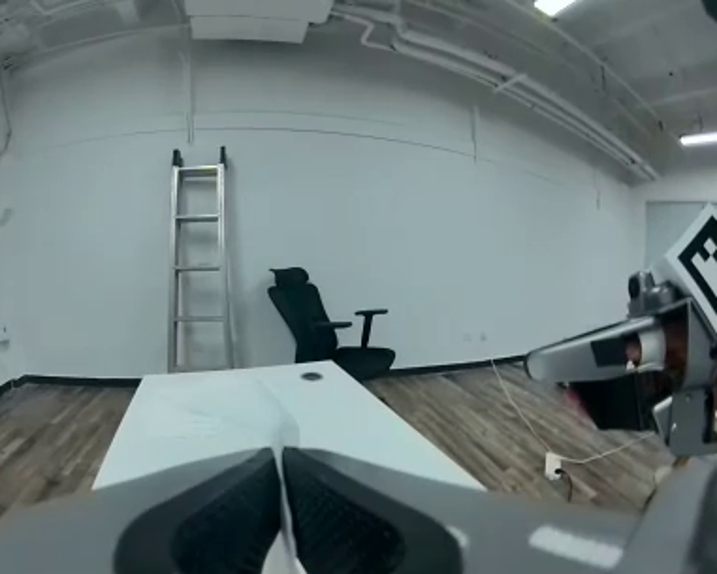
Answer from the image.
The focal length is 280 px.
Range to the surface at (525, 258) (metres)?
2.86 m
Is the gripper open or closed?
The gripper is closed or very nearly so, with its black fingertips together.
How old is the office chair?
The photo can't show how old the chair is.
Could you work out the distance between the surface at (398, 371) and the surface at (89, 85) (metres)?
3.39 m
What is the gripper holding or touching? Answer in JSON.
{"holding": "something thin, whitish and translucent"}
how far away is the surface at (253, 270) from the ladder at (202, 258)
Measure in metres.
0.37 m
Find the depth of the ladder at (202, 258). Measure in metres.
1.75 m
